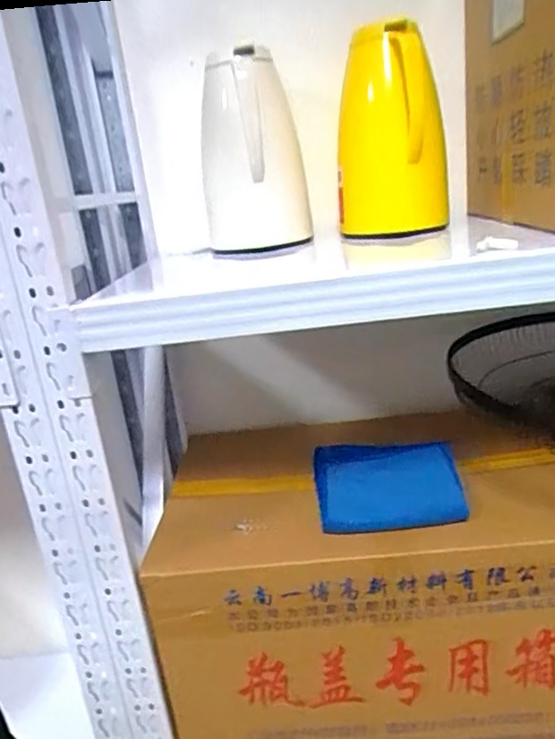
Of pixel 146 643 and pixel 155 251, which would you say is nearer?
pixel 146 643

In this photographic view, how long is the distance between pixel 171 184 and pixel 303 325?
0.48m

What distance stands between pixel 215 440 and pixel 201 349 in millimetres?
178

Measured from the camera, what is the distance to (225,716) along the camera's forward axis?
30.72 inches

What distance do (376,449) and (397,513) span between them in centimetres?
16.4

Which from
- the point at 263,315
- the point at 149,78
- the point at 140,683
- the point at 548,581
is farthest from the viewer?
the point at 149,78

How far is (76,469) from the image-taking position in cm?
67.4

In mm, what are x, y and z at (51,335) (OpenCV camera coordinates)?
(-239, -36, 627)

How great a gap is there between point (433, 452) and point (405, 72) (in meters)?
0.51

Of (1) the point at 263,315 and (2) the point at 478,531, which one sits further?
(2) the point at 478,531

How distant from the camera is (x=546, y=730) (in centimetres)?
76.0

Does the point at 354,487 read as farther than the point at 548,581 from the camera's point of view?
Yes

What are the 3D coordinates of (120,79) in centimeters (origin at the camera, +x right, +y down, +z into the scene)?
(-25.0, -46.2, 94.1)

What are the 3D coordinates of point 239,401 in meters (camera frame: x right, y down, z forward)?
(-0.079, 0.066, 1.225)

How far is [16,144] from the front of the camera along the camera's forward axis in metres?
0.57

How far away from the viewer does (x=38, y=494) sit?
2.250 feet

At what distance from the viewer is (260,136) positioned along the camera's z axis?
796 millimetres

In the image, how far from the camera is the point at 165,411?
3.491ft

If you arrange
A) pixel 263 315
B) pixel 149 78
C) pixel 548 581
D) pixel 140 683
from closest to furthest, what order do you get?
1. pixel 263 315
2. pixel 548 581
3. pixel 140 683
4. pixel 149 78

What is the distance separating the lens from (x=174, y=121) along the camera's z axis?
2.990 ft

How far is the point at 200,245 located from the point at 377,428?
1.448 feet

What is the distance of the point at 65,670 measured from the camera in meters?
1.02

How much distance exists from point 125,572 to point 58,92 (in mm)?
742
